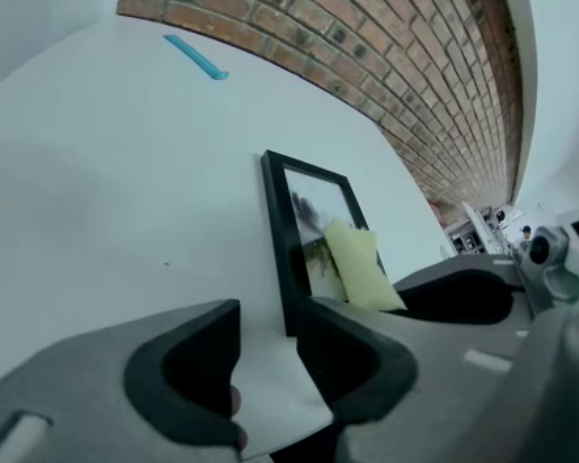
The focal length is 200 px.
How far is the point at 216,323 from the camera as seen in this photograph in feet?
0.281

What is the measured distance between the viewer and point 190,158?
0.137m

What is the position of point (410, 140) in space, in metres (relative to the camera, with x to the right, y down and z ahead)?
(0.556, -0.392, 0.771)

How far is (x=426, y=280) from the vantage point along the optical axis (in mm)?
132

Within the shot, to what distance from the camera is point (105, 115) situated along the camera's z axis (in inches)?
4.08

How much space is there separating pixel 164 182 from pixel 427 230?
441 millimetres

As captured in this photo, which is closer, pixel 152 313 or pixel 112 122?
pixel 152 313

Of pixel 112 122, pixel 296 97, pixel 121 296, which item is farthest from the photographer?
pixel 296 97

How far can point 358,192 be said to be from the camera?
0.259 metres

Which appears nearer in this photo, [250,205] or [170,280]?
[170,280]

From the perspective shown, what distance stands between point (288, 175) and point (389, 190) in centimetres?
24.1

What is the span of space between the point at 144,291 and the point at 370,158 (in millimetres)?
400

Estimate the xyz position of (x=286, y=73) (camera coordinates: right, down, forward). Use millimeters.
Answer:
(0, -376, 386)

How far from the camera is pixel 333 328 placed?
0.085 metres

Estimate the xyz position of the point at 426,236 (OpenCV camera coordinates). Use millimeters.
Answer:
(260, 14, 345)

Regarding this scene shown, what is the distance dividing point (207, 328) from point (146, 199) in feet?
0.286

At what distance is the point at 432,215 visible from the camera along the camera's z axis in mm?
453

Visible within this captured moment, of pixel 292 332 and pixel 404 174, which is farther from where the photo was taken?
pixel 404 174

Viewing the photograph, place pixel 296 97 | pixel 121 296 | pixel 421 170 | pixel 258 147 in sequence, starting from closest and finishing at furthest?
pixel 121 296 → pixel 258 147 → pixel 296 97 → pixel 421 170

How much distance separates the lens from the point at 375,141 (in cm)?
46.6

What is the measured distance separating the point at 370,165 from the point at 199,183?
0.314 m

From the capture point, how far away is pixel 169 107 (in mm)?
146

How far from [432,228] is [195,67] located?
541 millimetres
